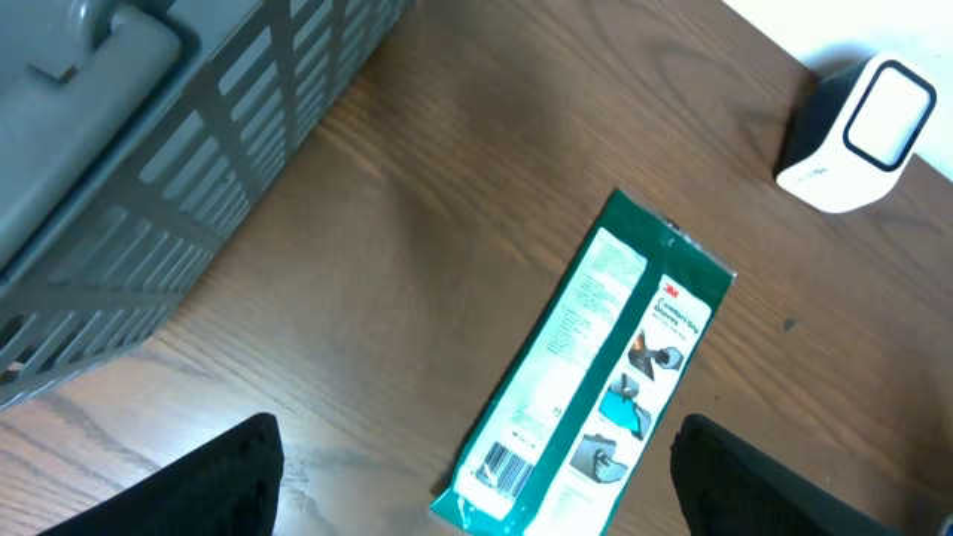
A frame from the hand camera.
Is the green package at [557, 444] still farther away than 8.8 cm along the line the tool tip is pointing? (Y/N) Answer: Y.
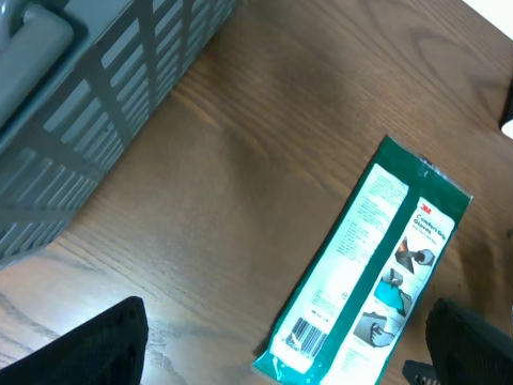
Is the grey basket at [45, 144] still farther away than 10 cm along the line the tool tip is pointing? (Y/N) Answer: N.
